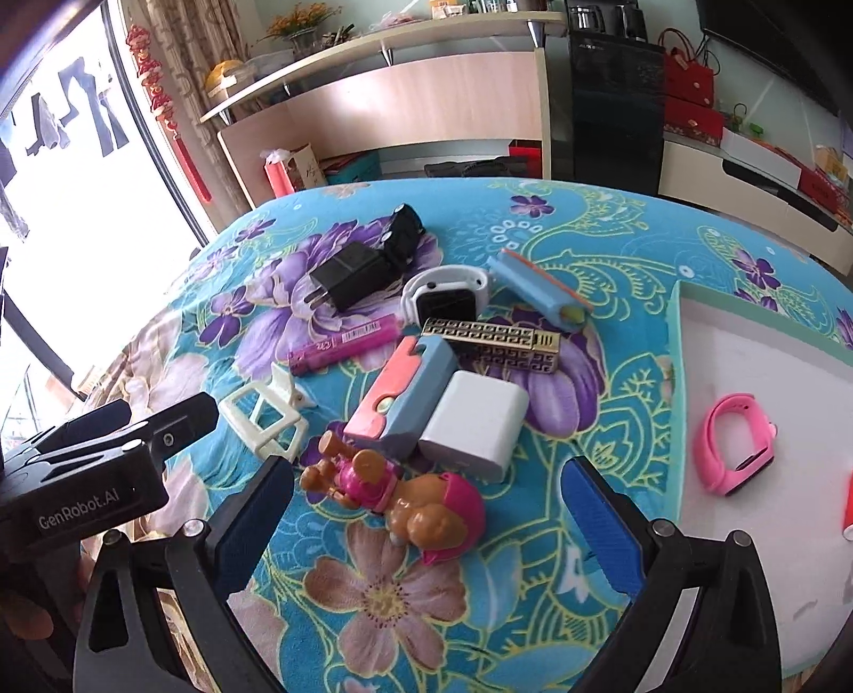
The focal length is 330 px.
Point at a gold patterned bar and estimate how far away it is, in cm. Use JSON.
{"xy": [491, 341], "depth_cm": 18.0}
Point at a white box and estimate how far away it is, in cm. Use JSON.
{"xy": [474, 423], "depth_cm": 14.3}
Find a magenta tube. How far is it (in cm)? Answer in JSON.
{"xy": [343, 343], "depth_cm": 20.9}
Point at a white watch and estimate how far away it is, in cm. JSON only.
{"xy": [445, 293], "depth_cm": 19.3}
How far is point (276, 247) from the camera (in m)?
0.34
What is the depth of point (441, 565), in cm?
12.7
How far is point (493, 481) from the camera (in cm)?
14.3
